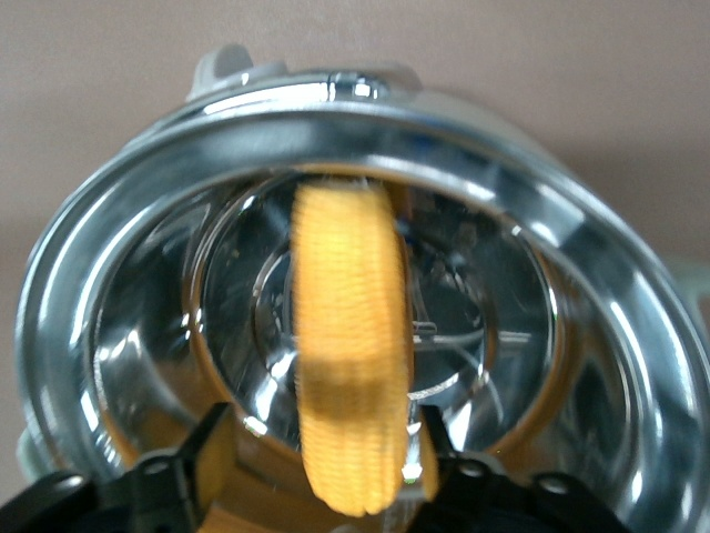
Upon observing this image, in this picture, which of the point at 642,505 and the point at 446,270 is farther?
the point at 446,270

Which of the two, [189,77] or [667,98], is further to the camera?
[189,77]

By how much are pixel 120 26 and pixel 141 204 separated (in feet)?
0.543

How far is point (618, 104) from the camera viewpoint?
0.208 metres

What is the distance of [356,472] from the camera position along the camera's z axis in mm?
171

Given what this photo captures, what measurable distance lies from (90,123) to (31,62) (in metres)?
0.046

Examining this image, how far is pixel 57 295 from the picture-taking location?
0.147 m

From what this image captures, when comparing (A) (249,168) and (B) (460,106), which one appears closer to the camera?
(A) (249,168)

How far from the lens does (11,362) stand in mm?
327

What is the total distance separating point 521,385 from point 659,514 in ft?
0.252

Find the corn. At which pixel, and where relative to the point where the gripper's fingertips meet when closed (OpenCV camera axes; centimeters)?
(348, 345), offset (0.8, -3.1, -0.5)

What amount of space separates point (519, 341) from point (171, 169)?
0.570 feet

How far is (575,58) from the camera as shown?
8.04 inches

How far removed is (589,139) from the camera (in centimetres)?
21.6

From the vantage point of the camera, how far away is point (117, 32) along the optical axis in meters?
0.237

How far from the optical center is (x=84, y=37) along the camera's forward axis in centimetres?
24.1

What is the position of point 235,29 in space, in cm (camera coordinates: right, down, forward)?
(-6.5, -12.7, 22.7)

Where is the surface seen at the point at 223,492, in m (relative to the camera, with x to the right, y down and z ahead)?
(-0.062, 0.104, 0.198)
